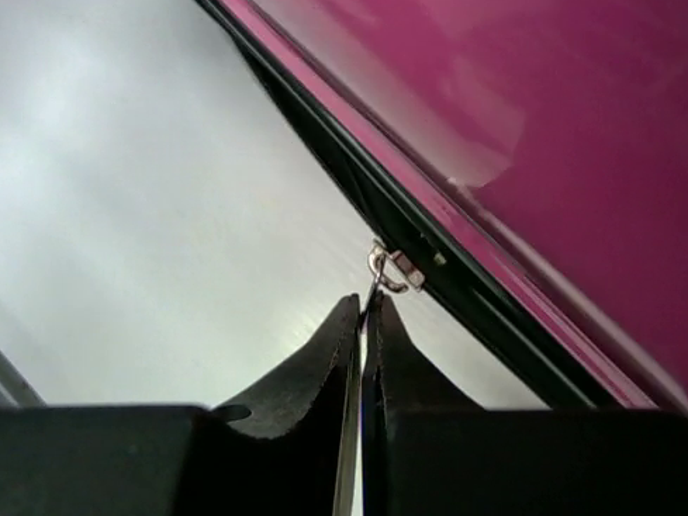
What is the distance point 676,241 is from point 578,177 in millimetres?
45

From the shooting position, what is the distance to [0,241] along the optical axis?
363 mm

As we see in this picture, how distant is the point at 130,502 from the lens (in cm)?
3.1

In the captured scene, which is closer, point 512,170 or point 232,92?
point 512,170

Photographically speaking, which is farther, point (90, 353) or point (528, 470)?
point (90, 353)

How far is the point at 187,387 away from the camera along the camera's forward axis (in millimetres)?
286

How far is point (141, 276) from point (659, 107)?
0.873 feet

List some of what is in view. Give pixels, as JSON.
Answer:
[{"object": "black zipper band", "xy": [313, 134]}]

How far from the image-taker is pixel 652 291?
208 mm

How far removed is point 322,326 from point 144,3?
0.30 metres

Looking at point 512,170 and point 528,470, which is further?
point 512,170

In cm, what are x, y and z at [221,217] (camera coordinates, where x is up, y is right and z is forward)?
(2.1, -6.3, 29.3)

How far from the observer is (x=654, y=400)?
0.669 ft

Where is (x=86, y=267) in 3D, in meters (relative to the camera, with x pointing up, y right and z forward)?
(-0.005, -0.148, 0.328)

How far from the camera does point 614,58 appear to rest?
21.7 centimetres

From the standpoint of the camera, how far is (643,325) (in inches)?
8.19

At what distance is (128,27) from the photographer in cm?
34.3

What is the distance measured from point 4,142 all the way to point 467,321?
1.076 ft
